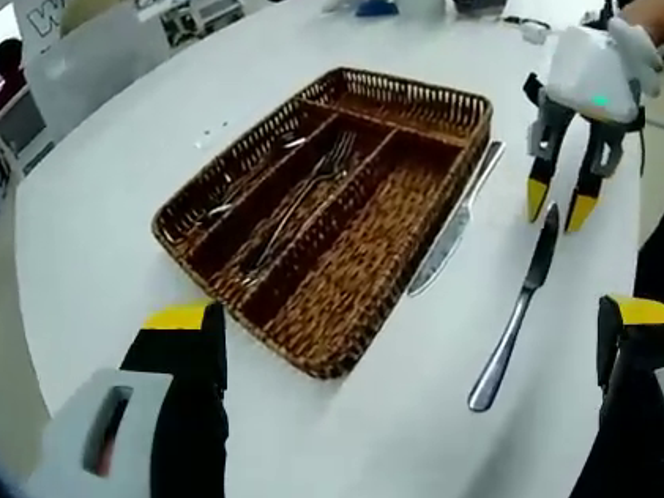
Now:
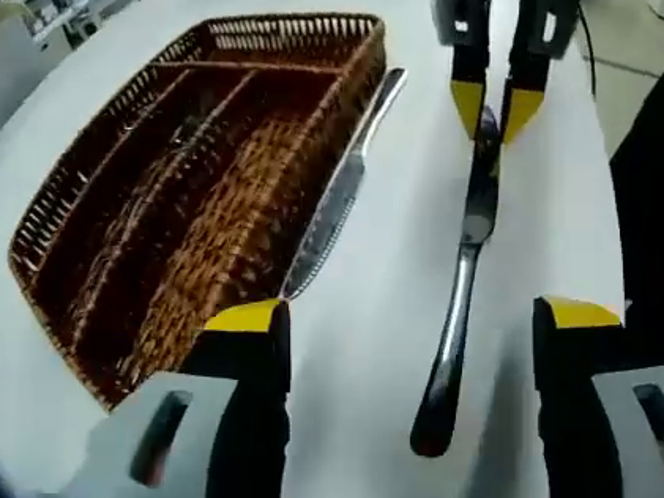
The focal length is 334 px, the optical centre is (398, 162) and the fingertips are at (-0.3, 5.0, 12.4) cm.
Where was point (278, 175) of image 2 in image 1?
[419, 215]
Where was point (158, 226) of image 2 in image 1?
[319, 232]
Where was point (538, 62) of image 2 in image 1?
[595, 179]
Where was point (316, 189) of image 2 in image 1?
[436, 227]
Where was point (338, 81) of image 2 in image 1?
[461, 153]
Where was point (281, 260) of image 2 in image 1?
[411, 271]
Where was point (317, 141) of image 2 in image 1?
[445, 195]
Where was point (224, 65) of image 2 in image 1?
[368, 119]
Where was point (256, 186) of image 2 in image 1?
[392, 217]
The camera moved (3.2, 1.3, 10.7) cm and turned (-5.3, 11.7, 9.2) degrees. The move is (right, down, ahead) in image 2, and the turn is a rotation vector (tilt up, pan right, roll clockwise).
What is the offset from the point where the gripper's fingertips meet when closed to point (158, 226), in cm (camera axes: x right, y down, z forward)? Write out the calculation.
Same point in image 1: (319, 232)
Lens distortion: too large to triangulate
Depth by eye ≈ 17.0 cm
Right of the camera ≈ -15.4 cm
Down from the camera ≈ 4.1 cm
Offset = (right, down, depth) − fingertips = (-15.4, 4.1, 17.0) − (-0.3, 5.0, 12.4) = (-15.1, -0.9, 4.6) cm
If I closed now, would that point be between the fingertips? no
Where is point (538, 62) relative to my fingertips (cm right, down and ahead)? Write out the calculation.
Same point in image 1: (595, 179)
Lens distortion: too large to triangulate
Depth by eye ≈ 18.0 cm
Right of the camera ≈ 8.3 cm
Down from the camera ≈ -6.0 cm
Offset = (right, down, depth) − fingertips = (8.3, -6.0, 18.0) − (-0.3, 5.0, 12.4) = (8.6, -11.0, 5.6) cm
If I closed now, would that point be between the fingertips? no
